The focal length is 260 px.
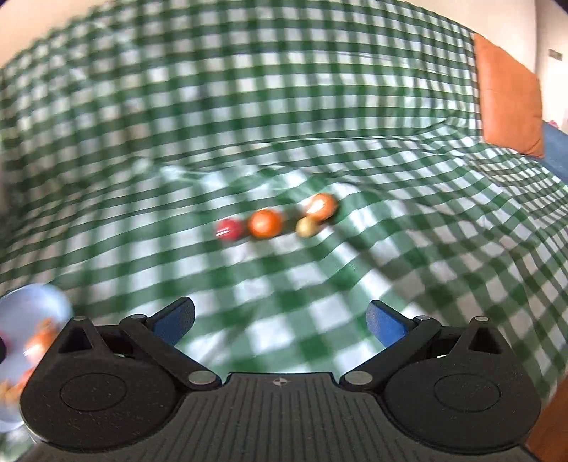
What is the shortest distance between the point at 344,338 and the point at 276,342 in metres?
0.06

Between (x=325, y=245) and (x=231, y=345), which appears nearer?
(x=231, y=345)

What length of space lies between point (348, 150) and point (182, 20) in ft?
1.51

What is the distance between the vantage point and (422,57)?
539 mm

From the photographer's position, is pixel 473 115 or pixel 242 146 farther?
pixel 473 115

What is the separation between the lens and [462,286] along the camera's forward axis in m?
0.25

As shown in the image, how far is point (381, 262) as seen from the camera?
29.2cm

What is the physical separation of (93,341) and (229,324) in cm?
18.0

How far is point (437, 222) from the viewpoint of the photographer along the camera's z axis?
33.7 centimetres

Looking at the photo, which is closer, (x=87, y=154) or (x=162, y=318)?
(x=162, y=318)

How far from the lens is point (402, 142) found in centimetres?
56.2

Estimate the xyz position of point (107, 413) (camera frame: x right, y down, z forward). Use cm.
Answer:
(-3.6, 3.6, 3.7)

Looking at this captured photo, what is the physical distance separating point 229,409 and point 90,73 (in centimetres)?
63.9

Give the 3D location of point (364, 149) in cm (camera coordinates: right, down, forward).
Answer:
(17.6, -18.8, 52.2)

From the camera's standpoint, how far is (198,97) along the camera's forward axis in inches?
18.72

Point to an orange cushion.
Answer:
(508, 96)

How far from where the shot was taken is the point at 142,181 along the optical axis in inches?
17.32

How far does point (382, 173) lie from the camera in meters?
0.47
